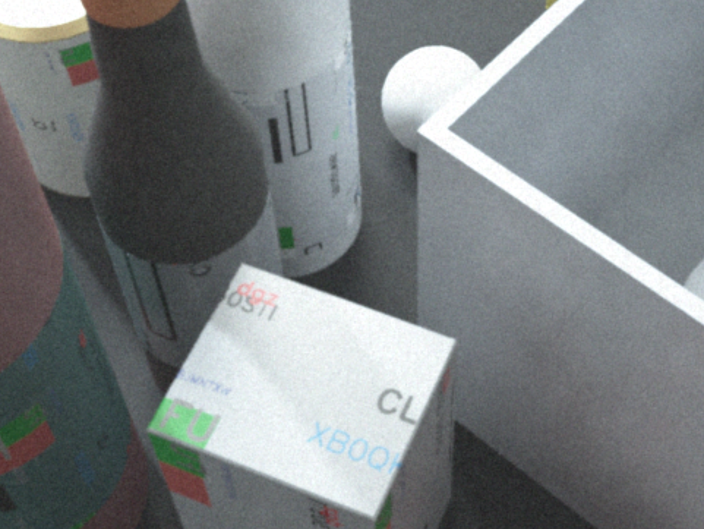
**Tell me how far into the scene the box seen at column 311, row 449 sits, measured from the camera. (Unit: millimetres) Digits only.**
415

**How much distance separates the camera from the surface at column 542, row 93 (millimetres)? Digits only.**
466

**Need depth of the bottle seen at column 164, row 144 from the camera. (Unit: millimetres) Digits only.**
427

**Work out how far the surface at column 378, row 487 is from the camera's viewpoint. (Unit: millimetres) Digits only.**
407

